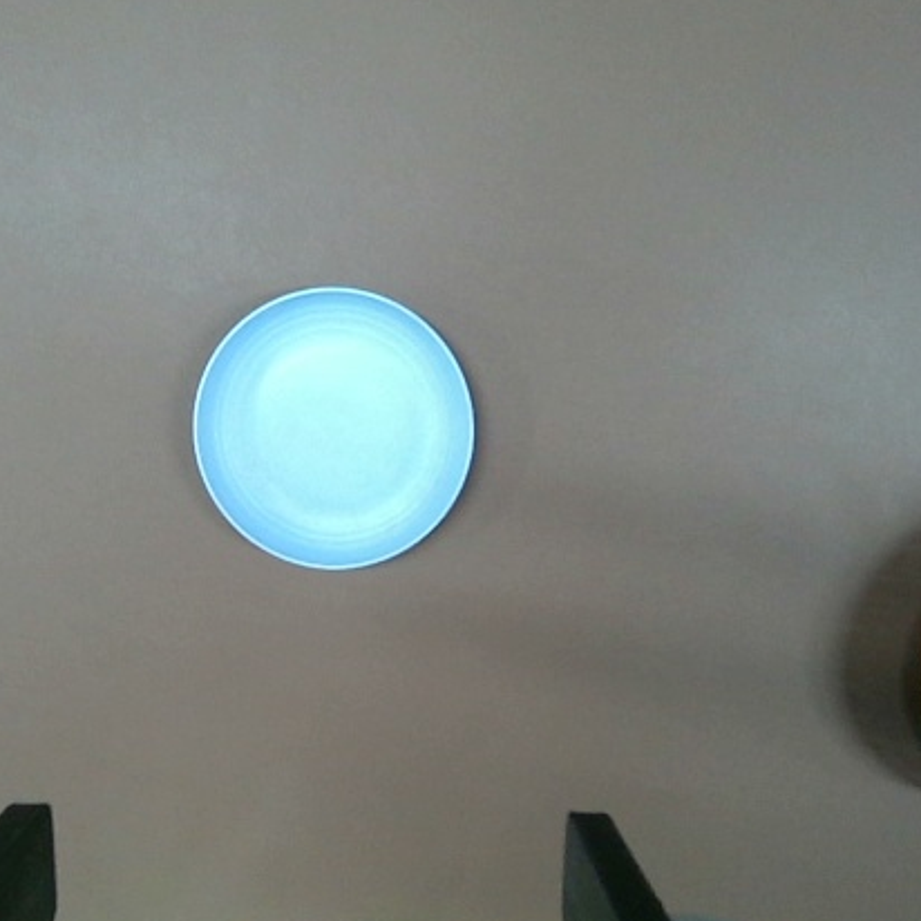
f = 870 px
Please work out how wide the blue plate is. Use mm.
Answer: 201 mm
Distance of the blue plate from the lens? Use mm.
Answer: 635 mm
